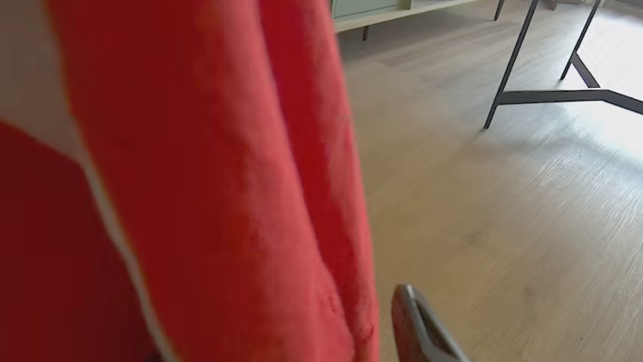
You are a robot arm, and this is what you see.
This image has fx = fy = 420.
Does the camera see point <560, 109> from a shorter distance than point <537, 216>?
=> No.
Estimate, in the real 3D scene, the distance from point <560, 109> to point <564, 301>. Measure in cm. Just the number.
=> 93.5
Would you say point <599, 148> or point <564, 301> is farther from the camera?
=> point <599, 148>
